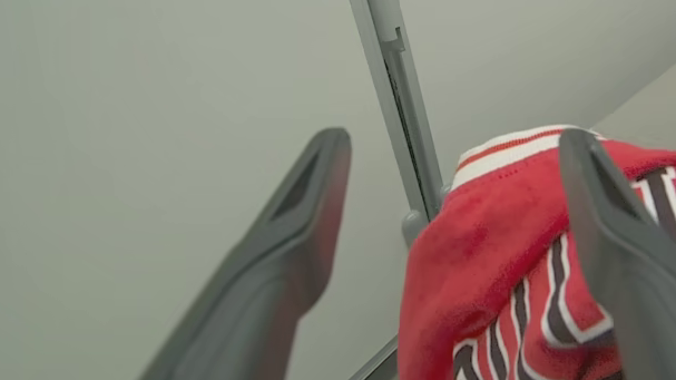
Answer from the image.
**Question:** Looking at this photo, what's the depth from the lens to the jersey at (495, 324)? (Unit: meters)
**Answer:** Looks like 0.153 meters.

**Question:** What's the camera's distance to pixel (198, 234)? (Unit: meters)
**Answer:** It's 0.658 meters away.

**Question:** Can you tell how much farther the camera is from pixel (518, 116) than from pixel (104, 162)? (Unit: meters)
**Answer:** Roughly 0.334 meters.

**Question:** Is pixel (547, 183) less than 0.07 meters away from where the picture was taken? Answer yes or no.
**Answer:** no

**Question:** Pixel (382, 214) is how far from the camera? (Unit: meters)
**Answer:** Close to 0.799 meters.

